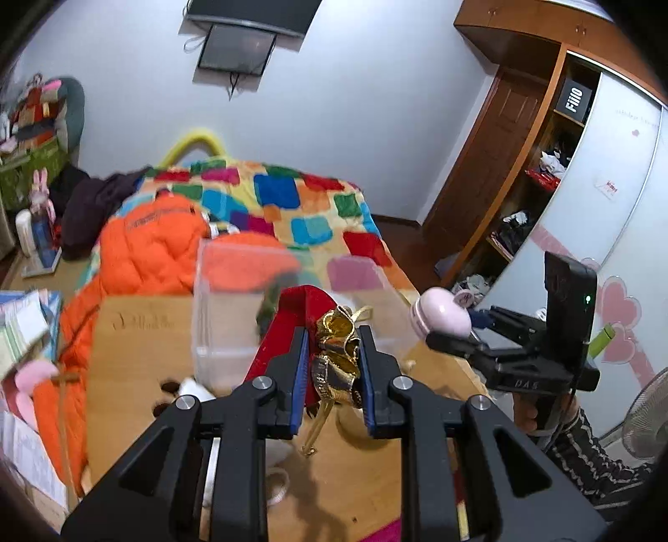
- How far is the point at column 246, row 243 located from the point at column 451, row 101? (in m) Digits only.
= 2.30
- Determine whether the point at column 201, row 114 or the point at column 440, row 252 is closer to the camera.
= point at column 201, row 114
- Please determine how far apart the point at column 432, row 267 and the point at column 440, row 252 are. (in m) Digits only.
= 0.37
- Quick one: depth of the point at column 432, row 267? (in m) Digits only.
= 2.10
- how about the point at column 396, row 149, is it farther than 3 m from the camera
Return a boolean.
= False
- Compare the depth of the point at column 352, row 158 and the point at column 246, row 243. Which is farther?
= point at column 352, row 158
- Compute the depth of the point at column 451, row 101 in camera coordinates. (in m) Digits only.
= 1.76
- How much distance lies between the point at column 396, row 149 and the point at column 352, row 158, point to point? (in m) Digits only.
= 0.42
